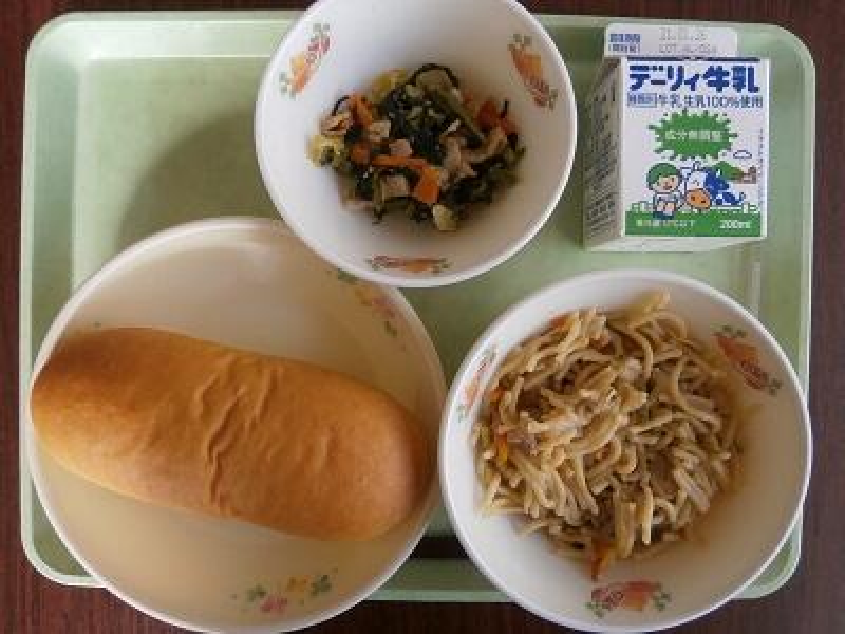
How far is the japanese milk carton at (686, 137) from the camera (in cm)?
27.4
